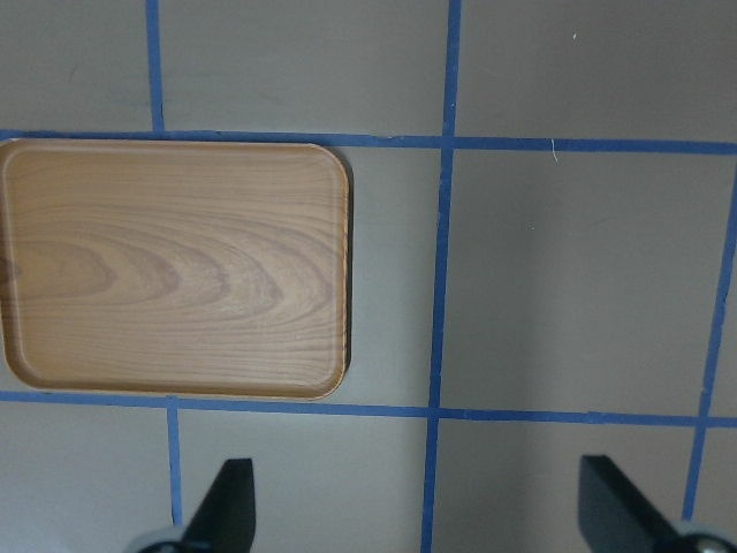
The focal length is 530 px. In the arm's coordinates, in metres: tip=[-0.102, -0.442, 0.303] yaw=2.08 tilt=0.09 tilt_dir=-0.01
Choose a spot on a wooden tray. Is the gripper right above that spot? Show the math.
Wooden tray: at (174, 266)
Going straight down, the gripper lands at: (401, 280)
Offset right in the image ≈ -0.200 m
Offset up in the image ≈ 0.012 m
Image right, in the arm's axes = (cos(yaw), sin(yaw)) = (cos(2.08), sin(2.08)) = (-0.487, 0.873)
Image up, in the arm's axes = (-sin(yaw), cos(yaw)) = (-0.873, -0.487)
Move = offset right × image right + offset up × image up = -0.200 × (-0.487, 0.873) + 0.012 × (-0.873, -0.487) = (0.087, -0.180) m
Target = tip + move = (-0.102, -0.442) + (0.087, -0.180) = (-0.015, -0.622) m
Length of the move = √(0.087² + (-0.180)²) = 0.200 m
Lined up (within 0.02 m)? 0.200 ≥ 0.02, so no
